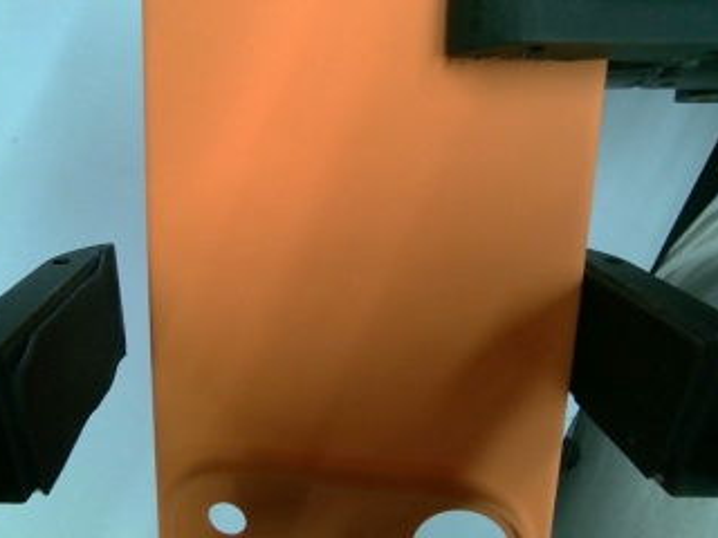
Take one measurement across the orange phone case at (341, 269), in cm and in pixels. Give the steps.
Real size ~ 7.2 cm
Edges: (151, 269), (582, 269)
Size in the image = 582 - 151 = 431 px
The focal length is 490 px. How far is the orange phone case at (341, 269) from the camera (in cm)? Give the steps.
Distance from the camera = focal length * real size / size in the image = 490 * 7.2 / 431 = 8.2 cm
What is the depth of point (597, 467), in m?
0.263
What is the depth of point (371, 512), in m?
0.096
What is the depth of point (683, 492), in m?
0.067
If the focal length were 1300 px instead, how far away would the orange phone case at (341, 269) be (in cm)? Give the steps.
Distance from the camera = focal length * real size / size in the image = 1300 * 7.2 / 431 = 21.7 cm
